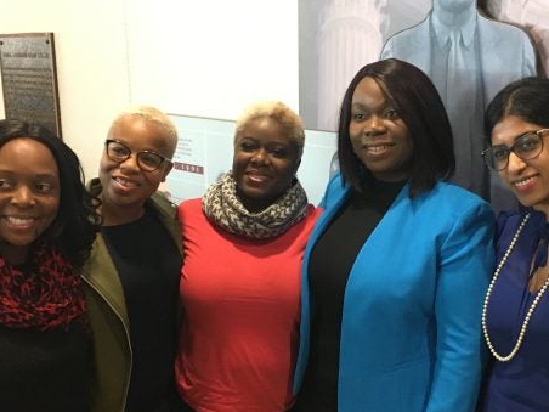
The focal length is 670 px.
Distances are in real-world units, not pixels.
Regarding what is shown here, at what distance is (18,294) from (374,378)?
2.56ft

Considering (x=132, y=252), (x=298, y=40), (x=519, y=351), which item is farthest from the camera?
(x=298, y=40)

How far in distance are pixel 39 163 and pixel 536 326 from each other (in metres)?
1.04

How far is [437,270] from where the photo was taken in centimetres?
147

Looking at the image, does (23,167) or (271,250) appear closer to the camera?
(23,167)

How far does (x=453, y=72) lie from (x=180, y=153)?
1.48 metres

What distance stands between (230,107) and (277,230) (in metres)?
1.03

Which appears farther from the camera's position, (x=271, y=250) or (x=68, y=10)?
(x=68, y=10)

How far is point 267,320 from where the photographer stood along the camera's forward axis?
169 cm

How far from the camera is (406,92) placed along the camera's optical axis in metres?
1.53

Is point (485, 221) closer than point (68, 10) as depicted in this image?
Yes

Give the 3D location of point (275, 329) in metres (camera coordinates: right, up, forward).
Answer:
(0.00, -0.31, 1.69)

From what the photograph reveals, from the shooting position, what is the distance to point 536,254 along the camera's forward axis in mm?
1364

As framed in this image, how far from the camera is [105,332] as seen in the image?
159 centimetres

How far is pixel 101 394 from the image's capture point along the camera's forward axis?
63.7 inches

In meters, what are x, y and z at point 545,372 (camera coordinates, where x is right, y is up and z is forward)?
(0.54, -0.33, 1.29)

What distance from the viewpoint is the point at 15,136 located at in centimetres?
140

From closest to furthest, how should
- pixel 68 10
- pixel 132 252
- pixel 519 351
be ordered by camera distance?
pixel 519 351, pixel 132 252, pixel 68 10

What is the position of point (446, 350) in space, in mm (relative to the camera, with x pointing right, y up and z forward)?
(379, -319, 1443)

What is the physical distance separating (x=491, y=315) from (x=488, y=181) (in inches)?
18.3

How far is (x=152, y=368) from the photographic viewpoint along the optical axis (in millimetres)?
1704

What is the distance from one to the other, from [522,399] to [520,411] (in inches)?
1.0

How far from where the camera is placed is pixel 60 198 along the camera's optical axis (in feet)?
4.82
